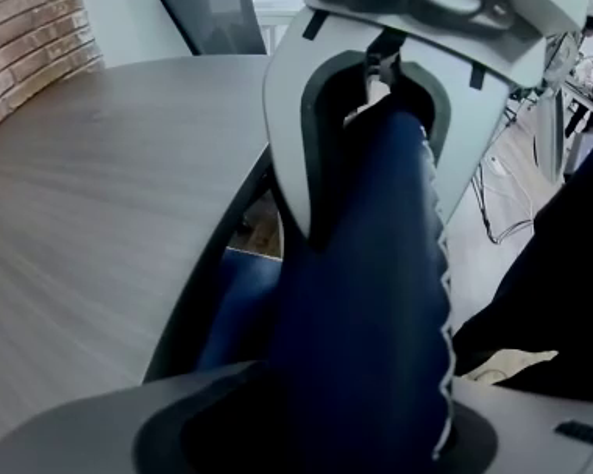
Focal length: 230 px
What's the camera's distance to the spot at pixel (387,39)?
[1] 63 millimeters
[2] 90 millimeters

[2]

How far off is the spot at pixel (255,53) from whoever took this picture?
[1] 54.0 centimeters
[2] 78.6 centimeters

[2]

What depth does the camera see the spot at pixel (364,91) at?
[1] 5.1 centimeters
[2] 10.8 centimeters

[2]

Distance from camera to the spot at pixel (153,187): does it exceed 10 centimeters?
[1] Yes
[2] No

[1]

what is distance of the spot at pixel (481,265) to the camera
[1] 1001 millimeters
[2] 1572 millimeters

[1]

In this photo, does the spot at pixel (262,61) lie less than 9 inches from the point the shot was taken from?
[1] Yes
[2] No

[2]

